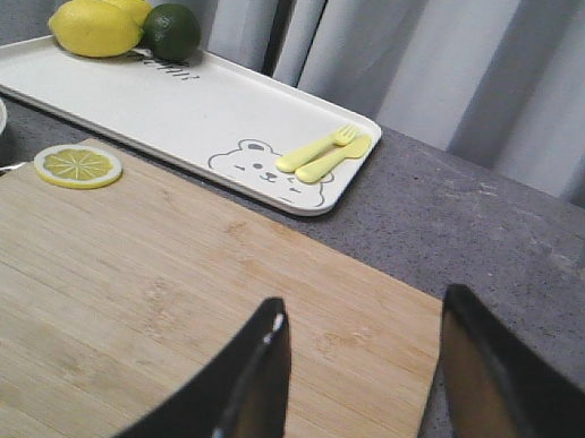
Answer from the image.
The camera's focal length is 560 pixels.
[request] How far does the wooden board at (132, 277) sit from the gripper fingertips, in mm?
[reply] 271
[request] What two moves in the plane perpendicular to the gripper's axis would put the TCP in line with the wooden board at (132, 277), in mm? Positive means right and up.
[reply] -144, -106
